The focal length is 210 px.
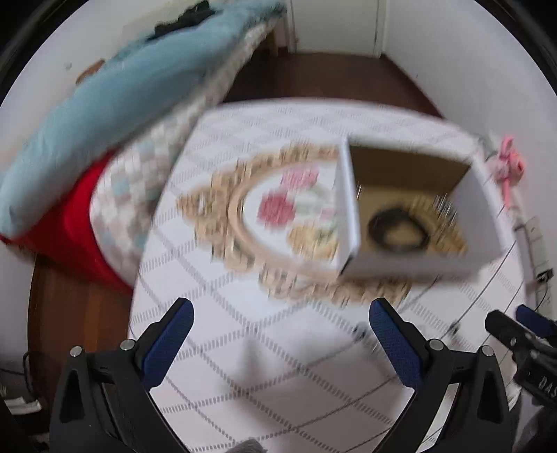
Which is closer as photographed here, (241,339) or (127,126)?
(241,339)

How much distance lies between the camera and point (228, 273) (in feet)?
0.71

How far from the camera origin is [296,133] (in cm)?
29.6

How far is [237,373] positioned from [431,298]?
215mm

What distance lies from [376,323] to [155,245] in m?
0.26

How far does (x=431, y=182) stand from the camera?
8.42 inches

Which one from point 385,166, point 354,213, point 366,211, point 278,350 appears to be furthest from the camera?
point 366,211

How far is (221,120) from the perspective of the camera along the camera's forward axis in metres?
0.33

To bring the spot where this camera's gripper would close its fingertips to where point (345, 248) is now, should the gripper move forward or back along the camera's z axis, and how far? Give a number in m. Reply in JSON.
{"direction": "forward", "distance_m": 0.041}

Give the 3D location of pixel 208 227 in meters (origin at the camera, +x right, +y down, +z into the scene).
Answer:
(-0.085, -0.011, 0.242)

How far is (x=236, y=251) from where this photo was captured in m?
0.23

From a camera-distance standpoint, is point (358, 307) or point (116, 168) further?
point (116, 168)

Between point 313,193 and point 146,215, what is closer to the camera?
point 313,193

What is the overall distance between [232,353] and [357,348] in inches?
4.73

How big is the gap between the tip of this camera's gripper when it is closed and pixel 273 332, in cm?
8.1

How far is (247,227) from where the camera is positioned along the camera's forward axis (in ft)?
0.78

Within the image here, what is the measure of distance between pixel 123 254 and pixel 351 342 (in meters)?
0.33

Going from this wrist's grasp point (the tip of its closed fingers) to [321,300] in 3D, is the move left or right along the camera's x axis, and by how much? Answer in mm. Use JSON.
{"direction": "right", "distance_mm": 39}

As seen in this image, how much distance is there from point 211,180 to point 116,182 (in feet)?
0.56

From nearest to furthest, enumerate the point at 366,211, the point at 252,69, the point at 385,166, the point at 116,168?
1. the point at 385,166
2. the point at 366,211
3. the point at 116,168
4. the point at 252,69

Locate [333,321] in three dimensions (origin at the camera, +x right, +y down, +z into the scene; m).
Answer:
(0.050, 0.080, 0.187)

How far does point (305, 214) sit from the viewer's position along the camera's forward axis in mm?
237

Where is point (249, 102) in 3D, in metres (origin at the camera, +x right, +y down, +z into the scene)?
(-0.190, -0.815, 1.104)

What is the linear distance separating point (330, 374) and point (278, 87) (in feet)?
4.91

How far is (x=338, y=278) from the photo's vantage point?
7.98 inches

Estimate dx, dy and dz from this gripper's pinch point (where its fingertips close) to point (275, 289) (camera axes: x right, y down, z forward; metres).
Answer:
(-0.005, 0.017, 0.075)

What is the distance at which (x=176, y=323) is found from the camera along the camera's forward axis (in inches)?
3.39
